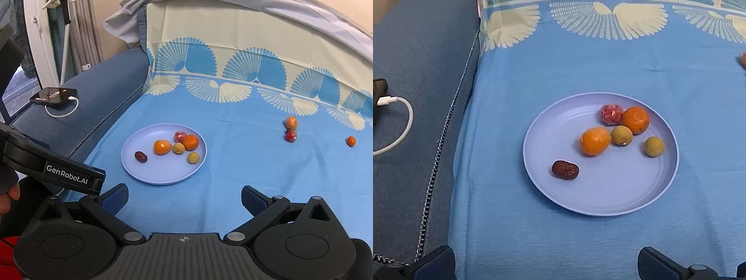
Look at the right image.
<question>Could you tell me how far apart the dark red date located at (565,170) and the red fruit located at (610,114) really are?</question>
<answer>~10.7 cm</answer>
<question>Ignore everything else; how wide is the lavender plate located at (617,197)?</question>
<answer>~19.8 cm</answer>
